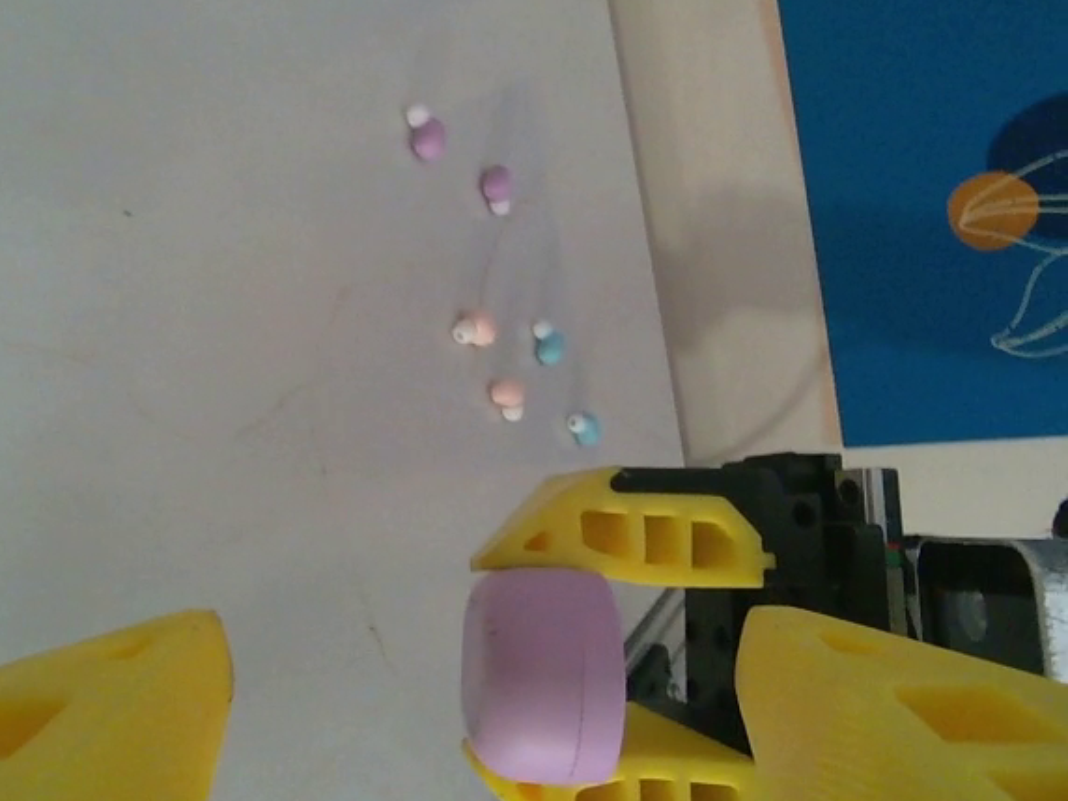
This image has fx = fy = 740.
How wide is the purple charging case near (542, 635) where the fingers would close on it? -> Close to 3.3 cm.
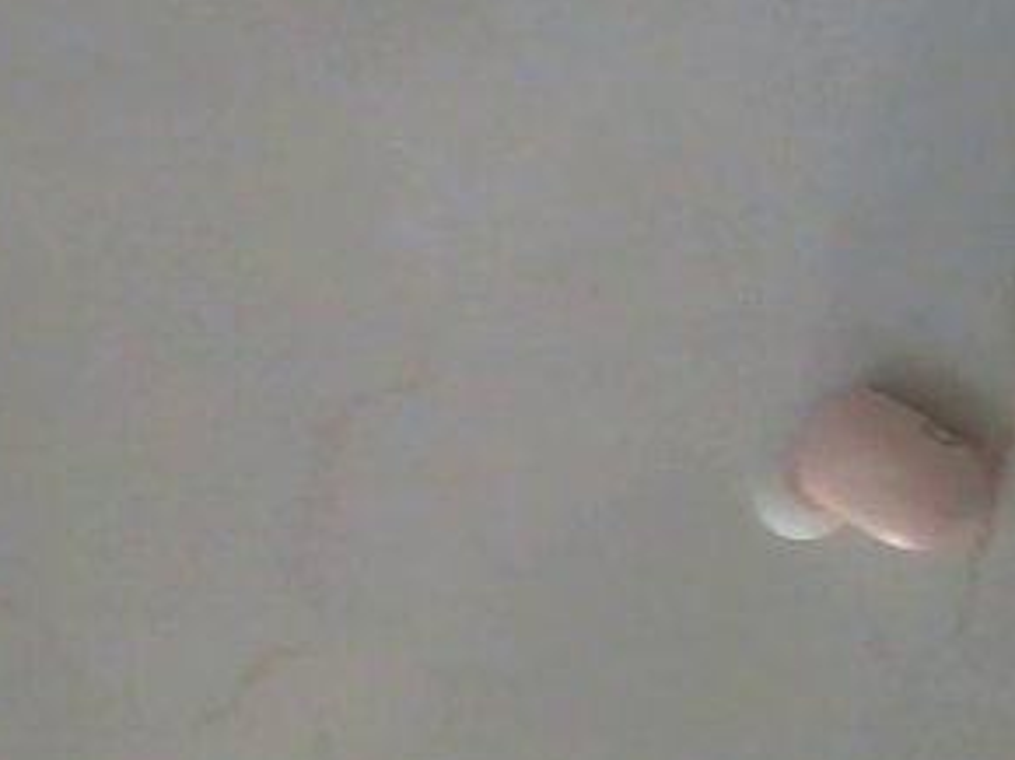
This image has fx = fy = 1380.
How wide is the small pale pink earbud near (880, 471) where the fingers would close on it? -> Close to 2.3 cm.
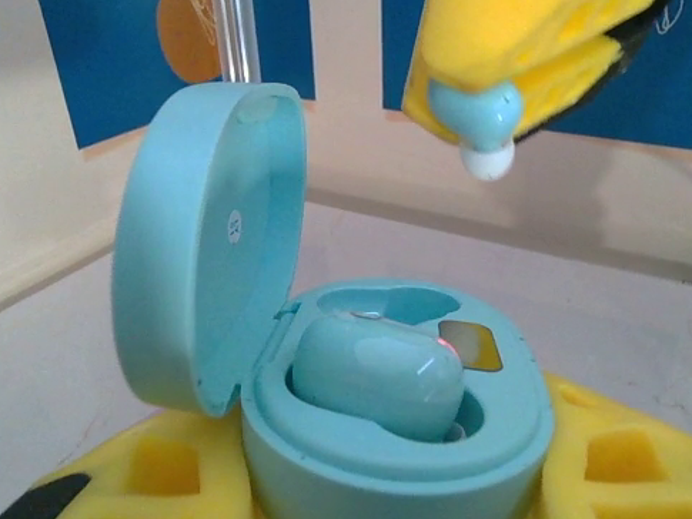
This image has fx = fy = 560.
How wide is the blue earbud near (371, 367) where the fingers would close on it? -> Close to 1.2 cm.
